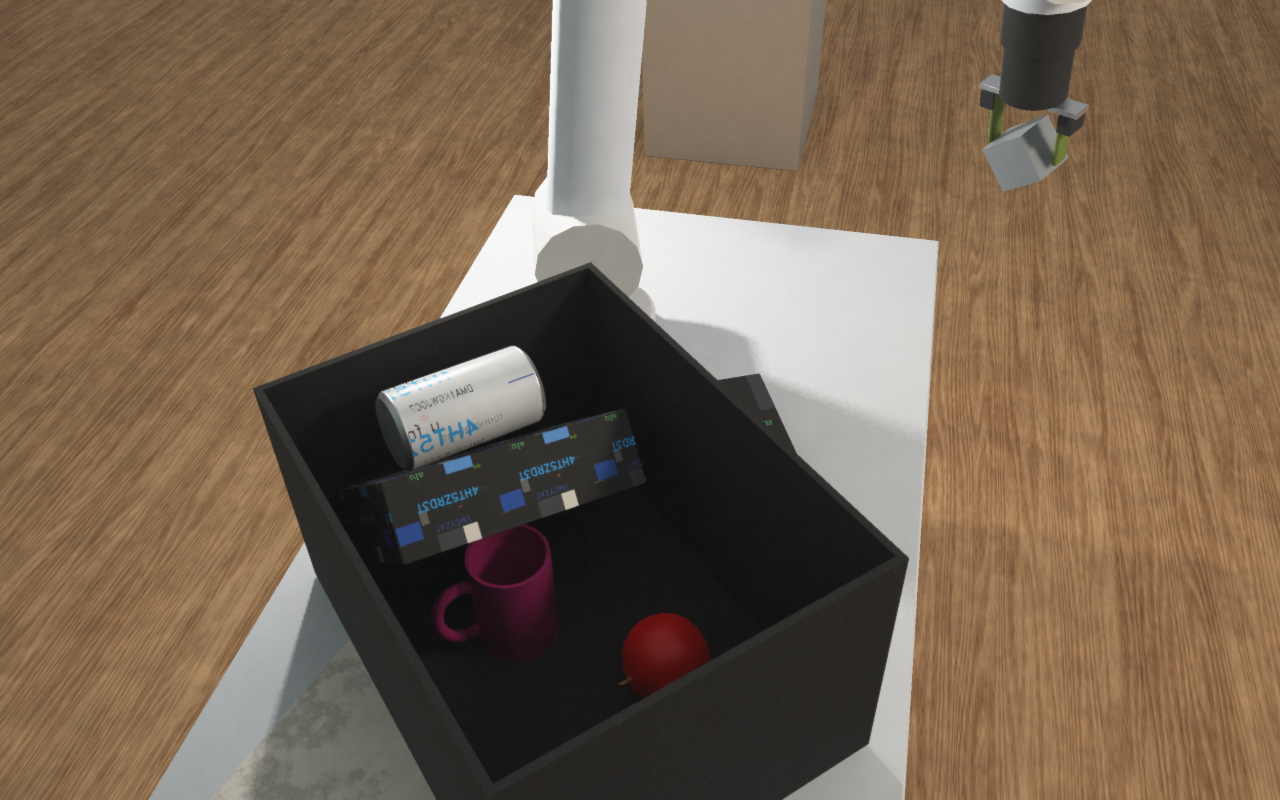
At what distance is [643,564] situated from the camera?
0.984 meters

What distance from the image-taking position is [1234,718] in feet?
5.288

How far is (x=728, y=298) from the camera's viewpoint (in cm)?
128.8

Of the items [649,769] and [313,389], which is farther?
[313,389]

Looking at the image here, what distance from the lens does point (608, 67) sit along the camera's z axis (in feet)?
3.251

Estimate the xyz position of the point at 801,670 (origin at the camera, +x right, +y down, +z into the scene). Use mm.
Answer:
(104, 174, 710)

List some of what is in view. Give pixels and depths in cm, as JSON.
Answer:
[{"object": "mug", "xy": [506, 609], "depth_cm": 86.2}, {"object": "block", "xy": [1023, 153], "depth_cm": 110.7}]

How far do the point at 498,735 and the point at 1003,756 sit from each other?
98.5 centimetres

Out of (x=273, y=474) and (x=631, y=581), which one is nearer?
(x=631, y=581)

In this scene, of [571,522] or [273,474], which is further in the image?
[273,474]

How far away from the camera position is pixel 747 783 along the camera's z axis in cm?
76.5

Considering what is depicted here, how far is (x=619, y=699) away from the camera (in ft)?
2.888

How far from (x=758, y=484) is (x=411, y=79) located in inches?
107.22

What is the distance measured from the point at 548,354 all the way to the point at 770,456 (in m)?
0.269

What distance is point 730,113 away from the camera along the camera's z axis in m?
2.738

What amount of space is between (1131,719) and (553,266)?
112.8 centimetres

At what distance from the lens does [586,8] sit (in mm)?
956

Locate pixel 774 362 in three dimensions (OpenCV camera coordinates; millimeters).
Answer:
(146, -41, 1199)
